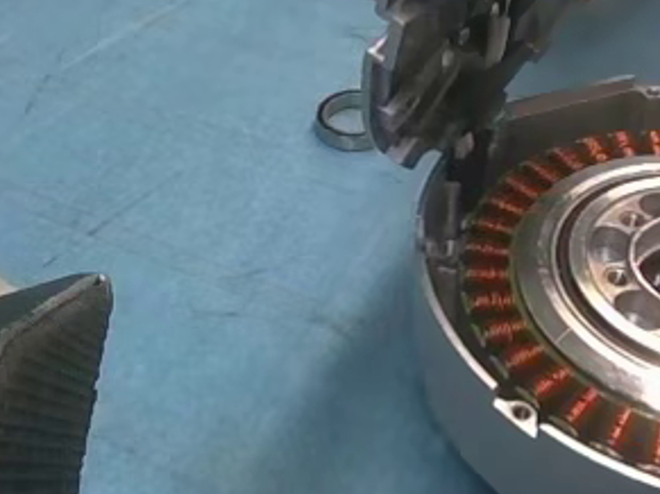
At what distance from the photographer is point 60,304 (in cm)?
9.0

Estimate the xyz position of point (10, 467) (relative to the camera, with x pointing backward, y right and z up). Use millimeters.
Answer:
(-76, -27, -19)

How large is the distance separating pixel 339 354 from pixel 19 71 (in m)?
0.135

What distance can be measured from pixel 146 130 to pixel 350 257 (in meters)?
0.069

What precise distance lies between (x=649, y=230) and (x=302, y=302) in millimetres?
69

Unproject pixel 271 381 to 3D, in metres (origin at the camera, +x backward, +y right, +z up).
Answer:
(-0.171, -0.011, -0.026)

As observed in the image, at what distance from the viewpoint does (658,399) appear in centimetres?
13.3

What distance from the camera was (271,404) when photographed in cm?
16.8

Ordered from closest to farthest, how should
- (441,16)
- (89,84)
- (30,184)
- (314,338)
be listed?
(441,16) < (314,338) < (30,184) < (89,84)

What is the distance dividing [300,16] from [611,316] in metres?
0.152

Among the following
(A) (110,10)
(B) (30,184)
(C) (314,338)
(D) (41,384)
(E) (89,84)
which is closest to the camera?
(D) (41,384)

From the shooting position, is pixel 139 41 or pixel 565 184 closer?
pixel 565 184

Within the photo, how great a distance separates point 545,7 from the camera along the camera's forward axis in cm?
16.3

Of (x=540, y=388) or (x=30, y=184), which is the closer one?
(x=540, y=388)

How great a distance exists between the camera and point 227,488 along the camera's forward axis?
6.15 inches

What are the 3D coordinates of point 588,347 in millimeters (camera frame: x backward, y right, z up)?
(-140, 40, -16)

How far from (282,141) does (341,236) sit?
0.037m

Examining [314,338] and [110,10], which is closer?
[314,338]

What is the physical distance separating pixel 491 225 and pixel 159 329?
69 millimetres

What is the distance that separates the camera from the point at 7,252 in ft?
0.650

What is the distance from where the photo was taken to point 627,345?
0.140 m

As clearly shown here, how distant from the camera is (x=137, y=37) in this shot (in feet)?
0.844

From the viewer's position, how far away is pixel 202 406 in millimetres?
168
